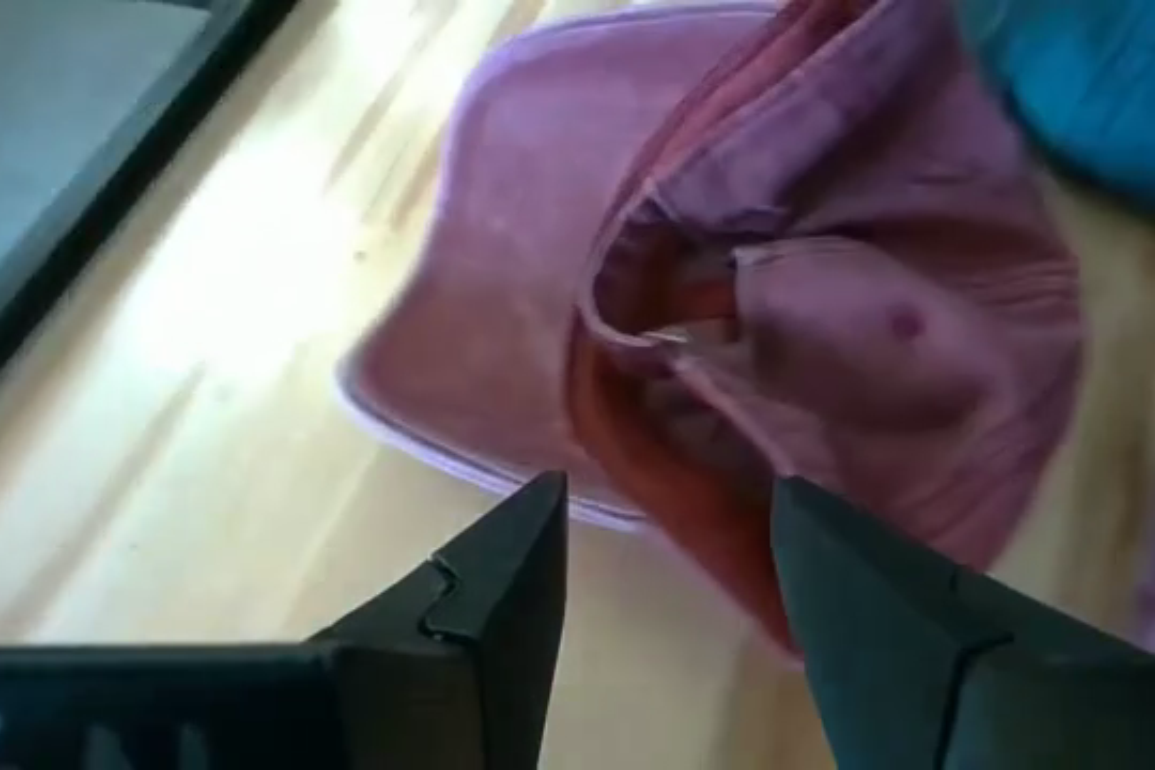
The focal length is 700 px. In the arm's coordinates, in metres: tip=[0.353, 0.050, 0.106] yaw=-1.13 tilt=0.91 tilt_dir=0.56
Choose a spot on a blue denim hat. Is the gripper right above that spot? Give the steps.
Blue denim hat: pixel (1151, 84)
Where the gripper would land: (718, 650)
Error right in the image ≈ 0.149 m
Error up in the image ≈ 0.151 m
Image right, in the arm's axes = (cos(yaw), sin(yaw)) = (cos(-1.13), sin(-1.13)) = (0.427, -0.904)
Image up, in the arm's axes = (-sin(yaw), cos(yaw)) = (0.904, 0.427)
Move = error right · image right + error up · image up = 0.149 · (0.427, -0.904) + 0.151 · (0.904, 0.427) = (0.200, -0.070) m
New position = tip + move = (0.353, 0.050) + (0.200, -0.070) = (0.553, -0.020) m
Distance to move = √(0.200² + (-0.070)²) = 0.212 m
Lined up (within 0.02 m)? 0.212 ≥ 0.02, so no
